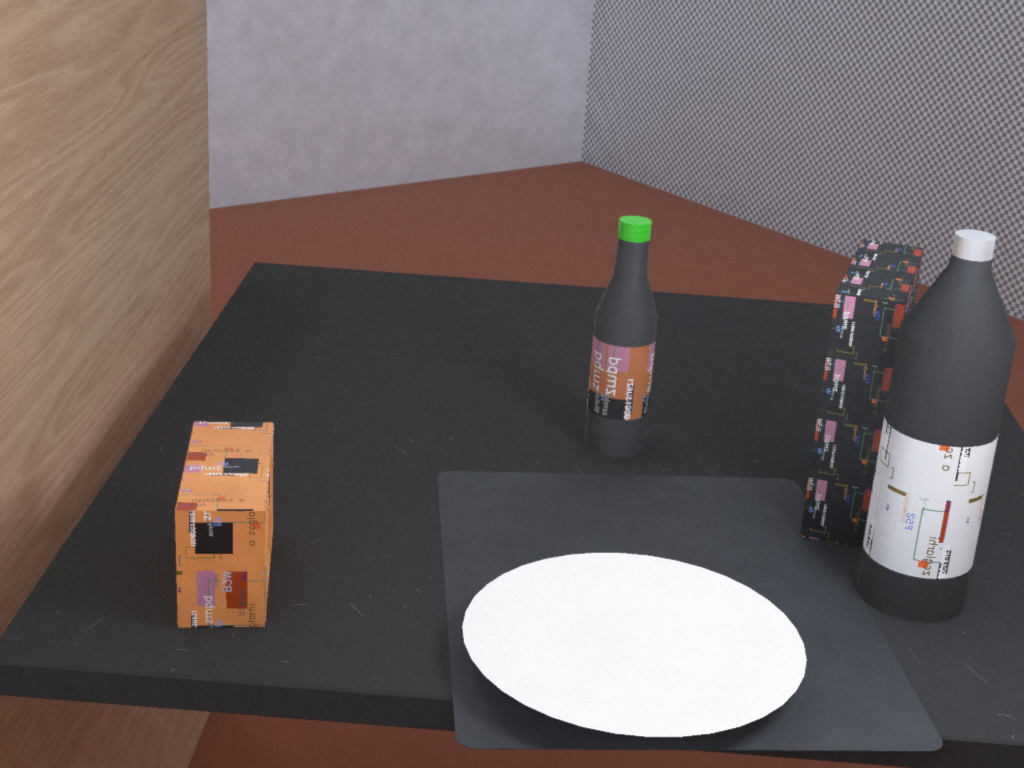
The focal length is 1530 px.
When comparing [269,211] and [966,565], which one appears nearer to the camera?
[966,565]

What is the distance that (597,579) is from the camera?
4.051 ft

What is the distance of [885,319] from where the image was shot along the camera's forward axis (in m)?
1.26

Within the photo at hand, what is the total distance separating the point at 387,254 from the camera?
14.065 ft

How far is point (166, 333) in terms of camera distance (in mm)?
1797

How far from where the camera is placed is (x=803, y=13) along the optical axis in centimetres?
450.4

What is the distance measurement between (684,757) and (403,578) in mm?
1064

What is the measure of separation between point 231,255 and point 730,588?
10.371 feet

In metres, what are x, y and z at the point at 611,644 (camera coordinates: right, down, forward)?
(0.076, 0.198, 1.162)

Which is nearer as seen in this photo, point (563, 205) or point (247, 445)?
point (247, 445)

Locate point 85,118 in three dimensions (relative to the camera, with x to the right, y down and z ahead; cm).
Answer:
(-40.0, -24.9, 143.3)

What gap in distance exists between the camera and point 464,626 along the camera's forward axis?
1.14m

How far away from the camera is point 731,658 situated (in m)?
1.15

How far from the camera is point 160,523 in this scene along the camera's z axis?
4.287 ft

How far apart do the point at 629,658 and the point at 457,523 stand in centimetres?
25.1

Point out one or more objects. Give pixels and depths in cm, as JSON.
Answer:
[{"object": "bottle", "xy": [938, 440], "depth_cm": 117.2}, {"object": "box", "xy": [225, 526], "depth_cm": 112.6}]

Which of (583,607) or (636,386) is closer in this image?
(583,607)

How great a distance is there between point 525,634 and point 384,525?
21.6cm
